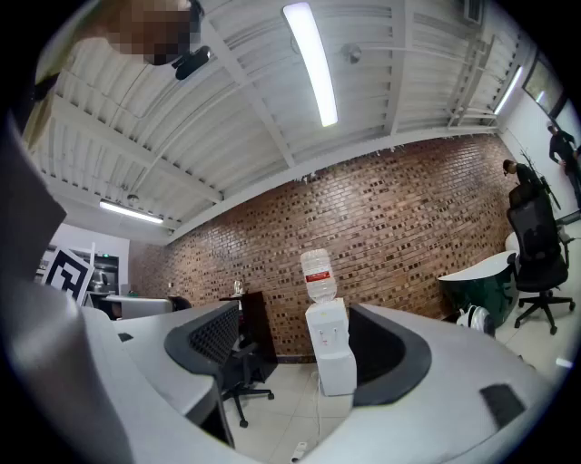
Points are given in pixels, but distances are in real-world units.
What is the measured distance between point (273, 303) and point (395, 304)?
1.420 m

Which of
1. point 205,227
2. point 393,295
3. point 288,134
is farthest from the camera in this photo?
point 205,227

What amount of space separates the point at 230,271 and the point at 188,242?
125.7 centimetres

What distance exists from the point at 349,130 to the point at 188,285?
382.5cm

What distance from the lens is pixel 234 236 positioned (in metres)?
1.971

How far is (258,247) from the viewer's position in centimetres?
181.6

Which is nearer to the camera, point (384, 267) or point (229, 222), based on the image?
point (384, 267)

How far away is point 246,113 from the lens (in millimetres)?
1221

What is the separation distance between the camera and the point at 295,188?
6.177 ft

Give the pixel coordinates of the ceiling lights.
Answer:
[310, 59]

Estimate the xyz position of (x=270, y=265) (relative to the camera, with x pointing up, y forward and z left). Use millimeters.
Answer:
(-422, 1710, 310)

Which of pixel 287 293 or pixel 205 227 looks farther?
pixel 205 227

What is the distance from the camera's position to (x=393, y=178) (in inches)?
60.64

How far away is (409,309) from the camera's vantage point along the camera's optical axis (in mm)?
1141

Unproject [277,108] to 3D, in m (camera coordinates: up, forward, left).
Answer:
(1.430, 1.257, 0.196)

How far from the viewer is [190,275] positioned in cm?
208.3

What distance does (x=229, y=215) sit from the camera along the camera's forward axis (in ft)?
6.911

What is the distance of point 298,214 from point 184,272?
93.60 inches
